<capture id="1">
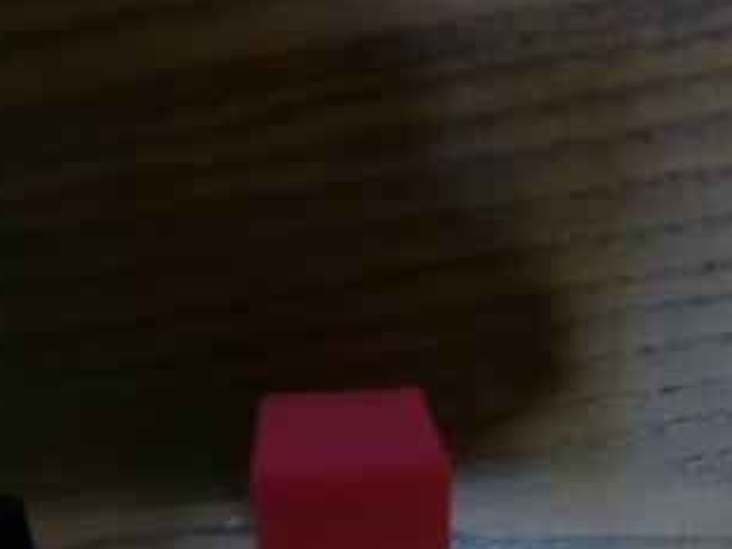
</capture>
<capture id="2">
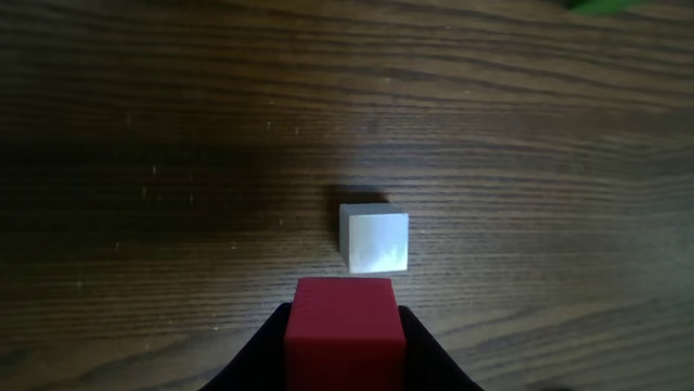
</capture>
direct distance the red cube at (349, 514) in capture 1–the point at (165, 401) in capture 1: 0.04 m
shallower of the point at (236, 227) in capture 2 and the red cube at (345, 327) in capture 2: the red cube at (345, 327) in capture 2
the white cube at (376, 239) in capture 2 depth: 0.16 m
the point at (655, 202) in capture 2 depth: 0.20 m
